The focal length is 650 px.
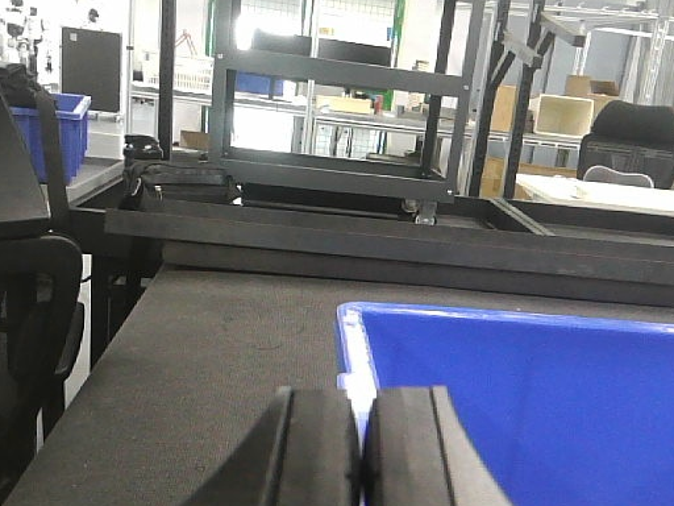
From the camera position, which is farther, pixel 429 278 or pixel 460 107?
pixel 460 107

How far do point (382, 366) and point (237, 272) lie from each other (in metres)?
0.578

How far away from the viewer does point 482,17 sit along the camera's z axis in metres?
1.641

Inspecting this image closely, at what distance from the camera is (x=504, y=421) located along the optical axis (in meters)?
0.485

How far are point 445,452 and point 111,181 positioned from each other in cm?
162.0

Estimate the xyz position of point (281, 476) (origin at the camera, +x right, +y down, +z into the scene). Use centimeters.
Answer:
(-0.7, 2.8, 8.4)

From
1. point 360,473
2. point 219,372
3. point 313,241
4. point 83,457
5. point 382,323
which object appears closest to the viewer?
point 360,473

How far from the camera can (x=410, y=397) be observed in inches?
3.95

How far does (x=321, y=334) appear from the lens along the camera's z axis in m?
0.814

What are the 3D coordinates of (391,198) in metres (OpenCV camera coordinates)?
(0.153, -0.153, 1.809)

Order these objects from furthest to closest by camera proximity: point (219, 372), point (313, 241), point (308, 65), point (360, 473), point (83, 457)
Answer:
point (308, 65) > point (313, 241) > point (219, 372) > point (83, 457) > point (360, 473)

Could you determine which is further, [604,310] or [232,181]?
[232,181]

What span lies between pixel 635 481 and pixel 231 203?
4.034ft

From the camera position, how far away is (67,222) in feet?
4.408

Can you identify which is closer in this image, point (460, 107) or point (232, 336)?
point (232, 336)

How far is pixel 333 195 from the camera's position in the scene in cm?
176.4

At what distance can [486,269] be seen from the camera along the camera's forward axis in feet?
3.414

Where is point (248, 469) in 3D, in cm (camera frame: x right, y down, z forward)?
(-1.1, 2.8, 8.5)

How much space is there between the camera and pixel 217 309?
87.1 cm

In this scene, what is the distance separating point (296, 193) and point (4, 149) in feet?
3.612

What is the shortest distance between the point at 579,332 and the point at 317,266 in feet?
1.929

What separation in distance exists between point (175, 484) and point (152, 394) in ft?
0.492

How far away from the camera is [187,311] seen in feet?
2.802
